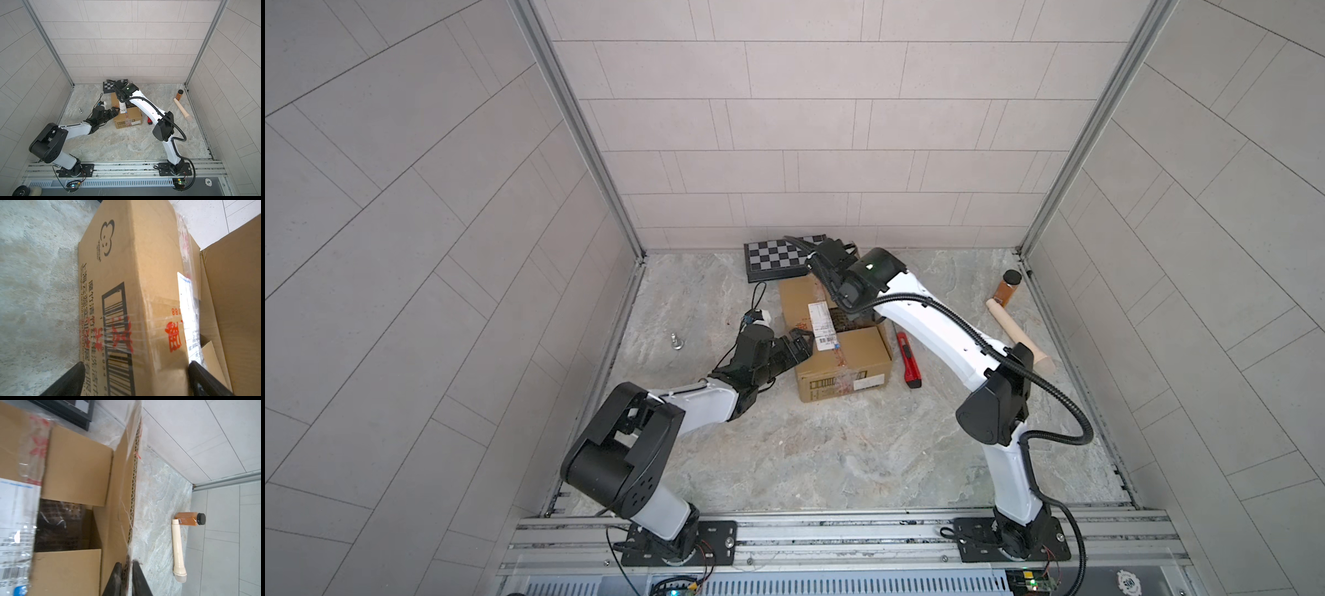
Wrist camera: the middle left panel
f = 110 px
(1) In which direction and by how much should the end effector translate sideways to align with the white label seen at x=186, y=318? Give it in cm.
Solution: 5.0 to the right
